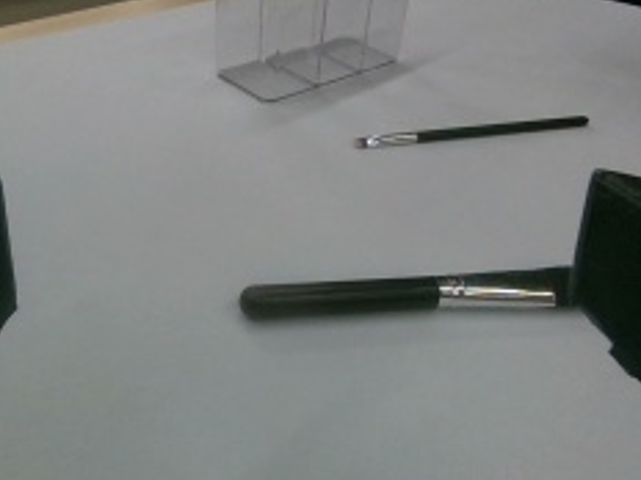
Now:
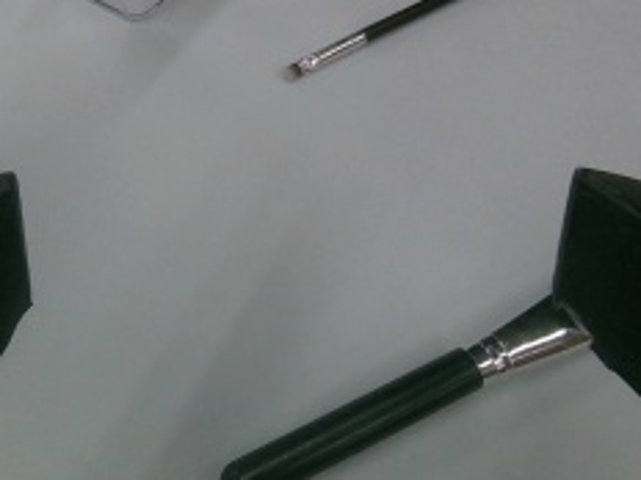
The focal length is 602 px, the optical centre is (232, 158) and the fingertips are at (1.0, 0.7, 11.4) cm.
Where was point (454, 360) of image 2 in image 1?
[422, 280]
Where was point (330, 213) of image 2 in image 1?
[360, 211]
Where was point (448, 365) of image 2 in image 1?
[414, 281]
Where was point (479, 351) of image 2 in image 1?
[443, 280]
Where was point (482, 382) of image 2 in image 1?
[438, 299]
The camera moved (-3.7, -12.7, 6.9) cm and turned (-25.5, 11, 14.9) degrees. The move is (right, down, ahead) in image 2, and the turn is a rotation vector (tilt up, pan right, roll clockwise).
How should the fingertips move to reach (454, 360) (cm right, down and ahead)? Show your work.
Match in image 1: (422, 280)
Lens distortion: small
Without the rotation = (422, 280) rotated by (25.5, -11, -14.9) degrees = (293, -28)
Parallax in y = -28 - 360 = -388 px
Pixels from centre = -28 - 158 = -186 px
Depth = (focal length * move down - pixels from centre * move ahead) / parallax = (602 * (-12.7) - (-186) * 6.9) / (-388) = (-7645.4 - (-1283.4)) / (-388) = -6362 / (-388) = 16.4 cm
Right of the camera = (x - centre x) * depth / focal length = (454 - 232) * 16.4 / 602 = 6.0 cm
Down from the camera = (y - centre y) * depth / focal length = (360 - 158) * 16.4 / 602 = 5.5 cm
From the fingertips = (right, down, depth) - fingertips = (6.0, 5.5, 16.4) - (1.0, 0.7, 11.4) = (5.0, 4.8, 5.0) cm
Between the fingers? no
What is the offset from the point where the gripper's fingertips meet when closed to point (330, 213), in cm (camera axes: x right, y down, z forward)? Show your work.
Match in image 1: (360, 211)
Lens distortion: small
Without the rotation = (360, 211) rotated by (25.5, -11, -14.9) degrees = (220, -85)
Parallax in y = -85 - 213 = -298 px
Pixels from centre = -85 - 158 = -243 px
Depth = (focal length * move down - pixels from centre * move ahead) / parallax = (602 * (-12.7) - (-243) * 6.9) / (-298) = (-7645.4 - (-1676.7)) / (-298) = -5968.7 / (-298) = 20.0 cm
Right of the camera = (x - centre x) * depth / focal length = (330 - 232) * 20.0 / 602 = 3.3 cm
Down from the camera = (y - centre y) * depth / focal length = (213 - 158) * 20.0 / 602 = 1.8 cm
From the fingertips = (right, down, depth) - fingertips = (3.3, 1.8, 20.0) - (1.0, 0.7, 11.4) = (2.3, 1.1, 8.6) cm
Between the fingers? no
